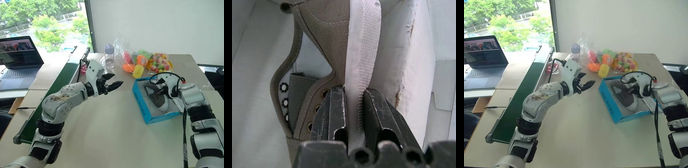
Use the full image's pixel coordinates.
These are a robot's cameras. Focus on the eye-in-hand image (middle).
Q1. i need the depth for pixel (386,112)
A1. Roughly 6.9 cm.

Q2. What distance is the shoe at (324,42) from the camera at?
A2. Its depth is about 9.7 cm.

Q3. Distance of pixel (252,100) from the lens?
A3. Estimated at 18.2 cm.

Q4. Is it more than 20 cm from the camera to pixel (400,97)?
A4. No

